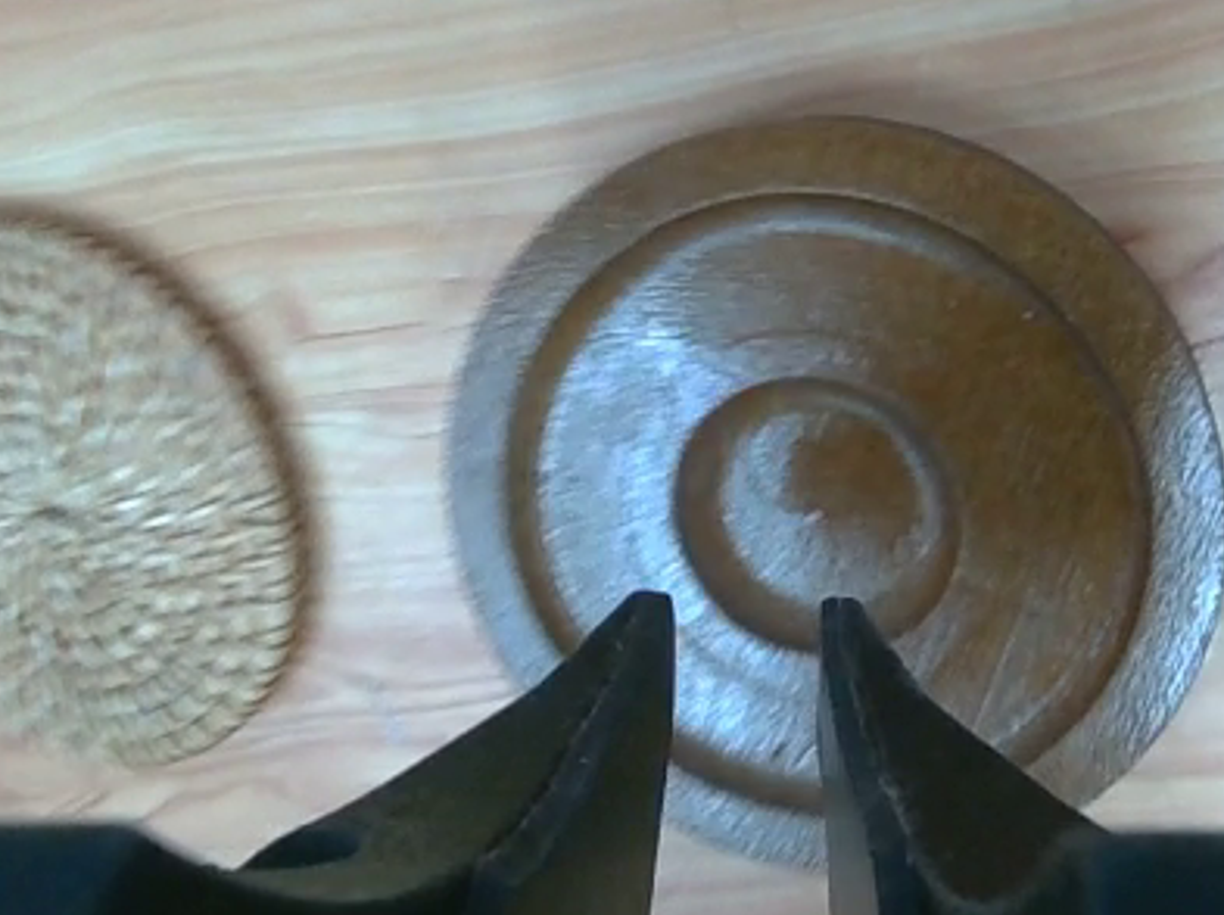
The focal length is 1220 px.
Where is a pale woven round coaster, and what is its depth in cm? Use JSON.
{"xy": [51, 462], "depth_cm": 20.5}
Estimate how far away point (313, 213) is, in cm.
18.3
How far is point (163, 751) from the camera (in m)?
0.218
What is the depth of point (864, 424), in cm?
16.2
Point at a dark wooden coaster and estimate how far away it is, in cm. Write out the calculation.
Pixel: (814, 359)
Edge pixels: (466, 568), (1203, 396)
Apparent size = sqrt((1203 - 466)^2 + (568 - 396)^2) = 757 px
True size ≈ 10.7 cm
Depth = focal length * true size / apparent size = 1220 * 10.7 / 757 = 17.2 cm
